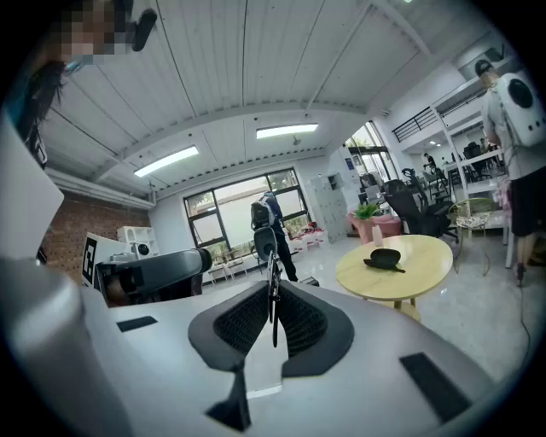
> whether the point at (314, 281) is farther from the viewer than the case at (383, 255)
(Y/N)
Y.
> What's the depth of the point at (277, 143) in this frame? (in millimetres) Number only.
2993
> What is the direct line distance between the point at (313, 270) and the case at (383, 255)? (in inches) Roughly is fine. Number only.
76
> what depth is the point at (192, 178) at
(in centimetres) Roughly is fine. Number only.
316
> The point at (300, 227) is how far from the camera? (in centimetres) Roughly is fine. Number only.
393
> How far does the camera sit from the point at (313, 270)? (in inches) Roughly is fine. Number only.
90
